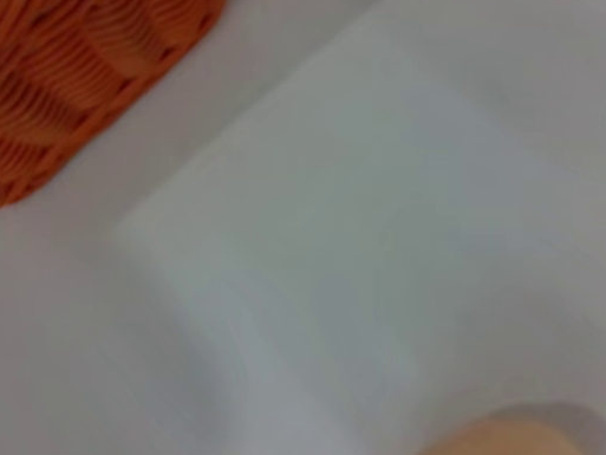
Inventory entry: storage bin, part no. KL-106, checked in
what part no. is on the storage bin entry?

The part number is KL-106.

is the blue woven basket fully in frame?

The woven basket is orange, not blue, and it's cut off by the top left corner.

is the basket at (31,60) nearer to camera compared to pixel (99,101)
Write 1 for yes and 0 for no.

1

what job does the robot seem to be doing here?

unclear, maybe moving items around a table

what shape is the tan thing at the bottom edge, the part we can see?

rounded, like a dome

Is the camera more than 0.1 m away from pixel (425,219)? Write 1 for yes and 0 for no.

1

